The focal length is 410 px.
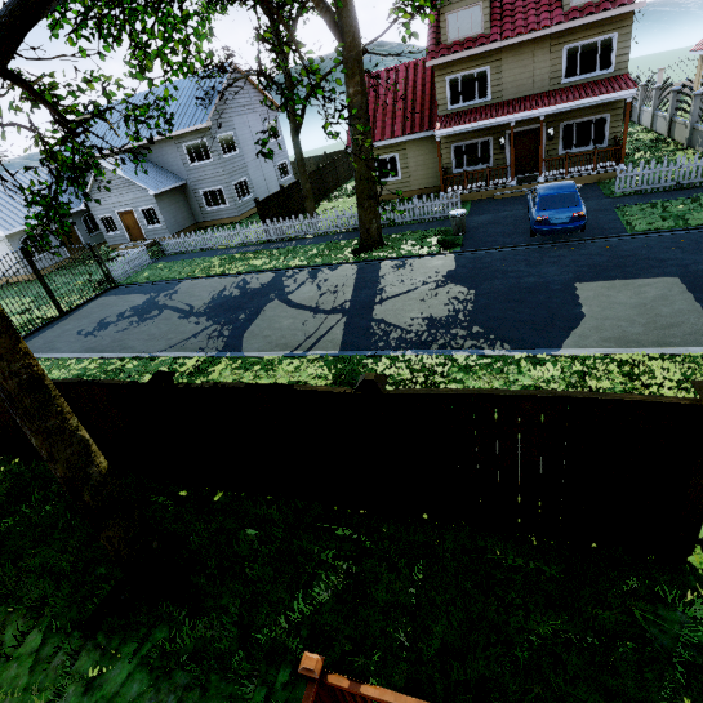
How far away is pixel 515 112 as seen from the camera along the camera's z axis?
59.9 ft

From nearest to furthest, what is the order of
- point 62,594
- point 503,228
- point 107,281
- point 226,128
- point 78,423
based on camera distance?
point 78,423
point 62,594
point 503,228
point 107,281
point 226,128

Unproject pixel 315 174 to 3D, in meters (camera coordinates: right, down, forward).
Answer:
(-2.54, -12.32, 28.51)

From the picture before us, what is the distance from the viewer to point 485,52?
19.0 meters

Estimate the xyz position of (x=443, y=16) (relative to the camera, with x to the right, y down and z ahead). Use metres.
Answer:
(4.13, -15.22, 18.69)

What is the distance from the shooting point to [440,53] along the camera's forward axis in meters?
19.1

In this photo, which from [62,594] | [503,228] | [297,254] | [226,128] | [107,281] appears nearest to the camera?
[62,594]

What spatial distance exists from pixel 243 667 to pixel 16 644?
3.57m

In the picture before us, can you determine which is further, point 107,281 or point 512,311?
point 107,281

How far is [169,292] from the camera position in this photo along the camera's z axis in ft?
62.9

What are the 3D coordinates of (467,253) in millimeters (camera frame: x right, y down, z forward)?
(4304, -3664, 15489)

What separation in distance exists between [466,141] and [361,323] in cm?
1432

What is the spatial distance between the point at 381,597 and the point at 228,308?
494 inches

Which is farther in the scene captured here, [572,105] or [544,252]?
[572,105]

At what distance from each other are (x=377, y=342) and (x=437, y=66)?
1627cm

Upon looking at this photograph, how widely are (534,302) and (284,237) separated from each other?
14914mm

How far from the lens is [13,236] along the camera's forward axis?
26.0m

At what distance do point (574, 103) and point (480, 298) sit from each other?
11.8 meters

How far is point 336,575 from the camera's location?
5629mm

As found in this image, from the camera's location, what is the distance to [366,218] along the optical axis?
17.0 meters

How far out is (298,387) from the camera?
5462 mm

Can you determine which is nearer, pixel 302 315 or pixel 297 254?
pixel 302 315

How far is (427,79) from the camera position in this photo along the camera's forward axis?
22.4m
